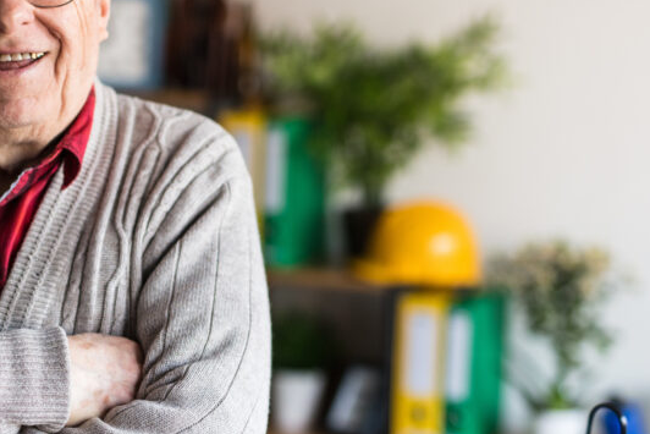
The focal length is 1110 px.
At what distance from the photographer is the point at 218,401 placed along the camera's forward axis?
126 cm

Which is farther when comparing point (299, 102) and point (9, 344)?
point (299, 102)

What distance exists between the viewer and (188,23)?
10.8 feet

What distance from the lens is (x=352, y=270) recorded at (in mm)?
3208

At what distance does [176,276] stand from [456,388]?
5.82ft

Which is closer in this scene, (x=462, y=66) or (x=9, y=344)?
(x=9, y=344)

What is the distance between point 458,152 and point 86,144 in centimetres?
199

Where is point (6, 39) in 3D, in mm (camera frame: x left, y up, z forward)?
(384, 215, 1311)

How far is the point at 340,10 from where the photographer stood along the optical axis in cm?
334

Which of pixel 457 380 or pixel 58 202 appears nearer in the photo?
pixel 58 202

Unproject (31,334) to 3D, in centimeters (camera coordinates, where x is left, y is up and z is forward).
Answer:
(34, -13, 124)

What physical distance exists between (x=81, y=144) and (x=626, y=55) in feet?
7.03

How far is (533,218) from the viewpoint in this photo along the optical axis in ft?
10.7

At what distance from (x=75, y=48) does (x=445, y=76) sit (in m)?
1.84

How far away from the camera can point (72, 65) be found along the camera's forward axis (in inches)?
54.1

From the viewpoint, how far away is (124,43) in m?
3.24

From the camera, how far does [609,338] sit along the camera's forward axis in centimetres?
308

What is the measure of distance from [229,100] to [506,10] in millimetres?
833

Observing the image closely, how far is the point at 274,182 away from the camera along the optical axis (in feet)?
10.2

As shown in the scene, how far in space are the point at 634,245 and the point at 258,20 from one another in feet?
4.20

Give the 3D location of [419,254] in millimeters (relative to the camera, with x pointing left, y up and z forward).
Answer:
(-250, -101, 2990)
